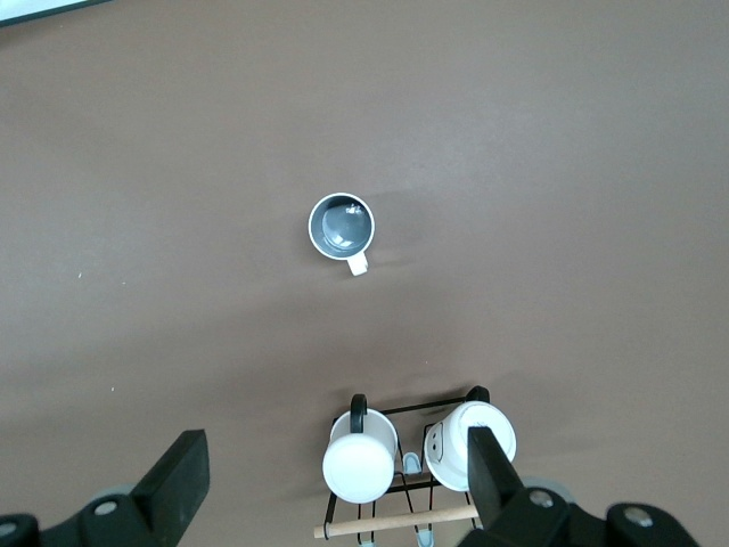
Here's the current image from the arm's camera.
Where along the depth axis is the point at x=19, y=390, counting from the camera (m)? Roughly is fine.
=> The point at x=19, y=390 sits about 0.70 m away.
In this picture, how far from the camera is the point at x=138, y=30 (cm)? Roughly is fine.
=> The camera is 62 cm from the point at x=138, y=30.
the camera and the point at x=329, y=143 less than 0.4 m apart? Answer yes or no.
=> No.
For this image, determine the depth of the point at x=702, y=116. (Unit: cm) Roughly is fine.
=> Depth: 60 cm.
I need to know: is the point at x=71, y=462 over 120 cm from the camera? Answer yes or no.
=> No.
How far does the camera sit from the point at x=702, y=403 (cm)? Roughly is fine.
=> I'd say 65 cm.
